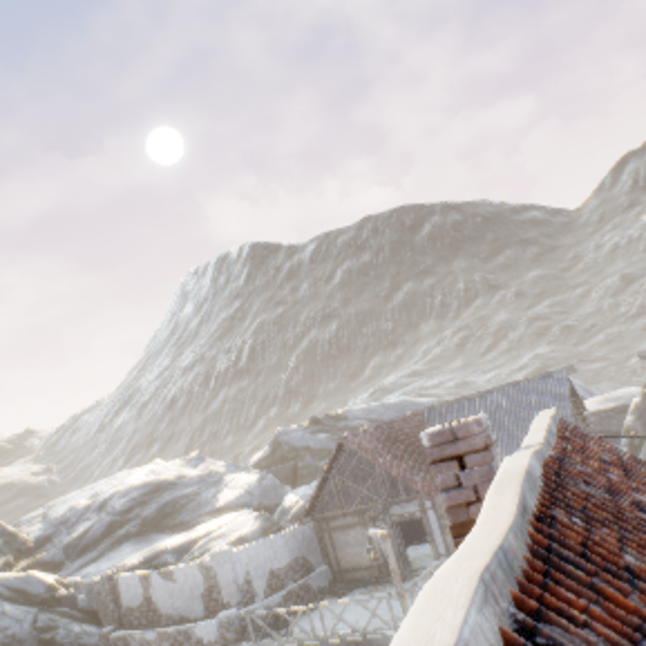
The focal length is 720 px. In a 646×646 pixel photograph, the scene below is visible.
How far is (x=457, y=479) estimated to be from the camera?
245 inches

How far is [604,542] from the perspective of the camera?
398 centimetres

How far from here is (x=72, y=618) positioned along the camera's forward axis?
98.3ft

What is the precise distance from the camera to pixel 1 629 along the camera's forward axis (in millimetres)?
27601

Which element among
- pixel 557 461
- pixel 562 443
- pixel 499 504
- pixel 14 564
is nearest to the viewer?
pixel 499 504

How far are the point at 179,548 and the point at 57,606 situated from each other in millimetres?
6712

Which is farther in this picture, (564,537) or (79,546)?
(79,546)

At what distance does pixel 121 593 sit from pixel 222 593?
5.27 m

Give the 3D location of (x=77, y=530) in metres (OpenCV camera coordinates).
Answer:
(-13.92, 11.80, 39.62)

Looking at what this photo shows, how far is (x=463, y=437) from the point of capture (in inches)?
245

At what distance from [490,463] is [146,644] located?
25.3 metres

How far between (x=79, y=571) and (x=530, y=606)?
1490 inches

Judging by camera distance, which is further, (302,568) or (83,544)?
(83,544)

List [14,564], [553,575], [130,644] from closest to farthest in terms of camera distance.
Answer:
1. [553,575]
2. [130,644]
3. [14,564]

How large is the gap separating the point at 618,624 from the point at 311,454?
46286 millimetres

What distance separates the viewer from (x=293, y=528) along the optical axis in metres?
29.7

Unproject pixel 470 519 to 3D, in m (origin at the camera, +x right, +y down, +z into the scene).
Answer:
(1.24, 1.70, 6.19)

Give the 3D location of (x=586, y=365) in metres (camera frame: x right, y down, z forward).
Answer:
(27.41, 4.67, 76.32)

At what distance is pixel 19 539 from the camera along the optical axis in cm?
3822

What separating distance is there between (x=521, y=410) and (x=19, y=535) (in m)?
27.3

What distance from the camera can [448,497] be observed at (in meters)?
6.24

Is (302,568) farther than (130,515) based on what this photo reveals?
No

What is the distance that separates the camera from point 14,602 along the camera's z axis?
2953 centimetres
